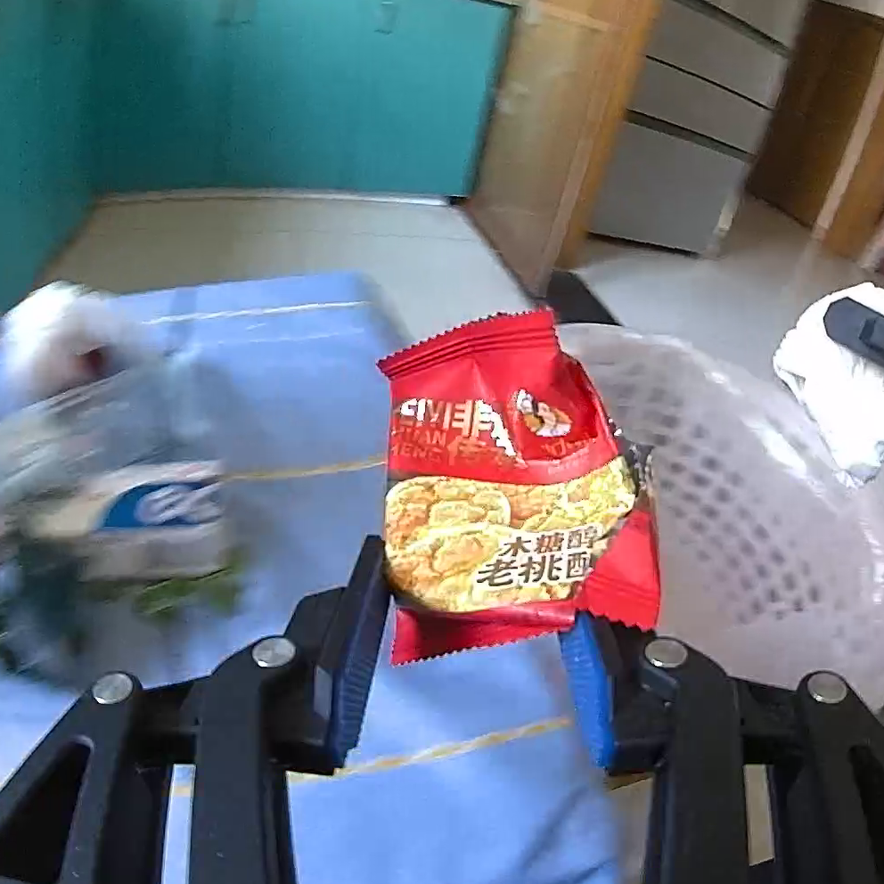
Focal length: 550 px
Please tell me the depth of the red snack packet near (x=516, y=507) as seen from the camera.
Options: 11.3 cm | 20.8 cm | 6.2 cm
11.3 cm

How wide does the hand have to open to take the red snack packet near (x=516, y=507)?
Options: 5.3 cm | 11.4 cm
5.3 cm

